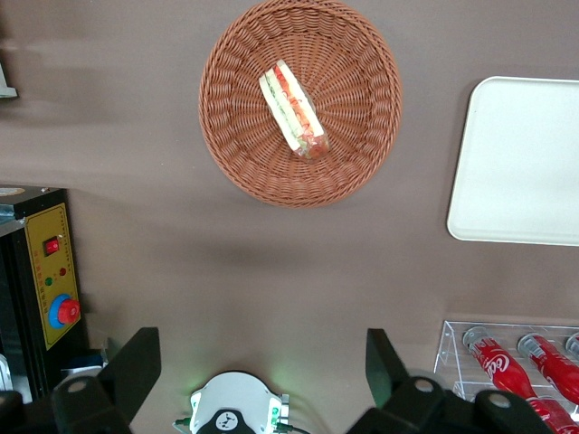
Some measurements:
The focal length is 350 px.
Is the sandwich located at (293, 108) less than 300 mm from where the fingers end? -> no
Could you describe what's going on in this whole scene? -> A robot's gripper hovers over a grey-brown tabletop, where a wrapped sandwich sits in a round wicker basket beside an empty white tray. Red bottles lie in a clear container at the lower right. A black box with a yellow panel and a red button stands on the left.
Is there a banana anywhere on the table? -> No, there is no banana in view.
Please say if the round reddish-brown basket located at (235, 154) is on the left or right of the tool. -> Left.
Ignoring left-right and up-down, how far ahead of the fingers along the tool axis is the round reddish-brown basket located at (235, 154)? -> I'd say 413 mm.
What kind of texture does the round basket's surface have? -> It has a woven wicker texture running in circular rings.
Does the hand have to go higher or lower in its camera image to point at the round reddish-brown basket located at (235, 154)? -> Go up to aim at the round reddish-brown basket located at (235, 154).
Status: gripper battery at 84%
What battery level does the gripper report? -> 84%
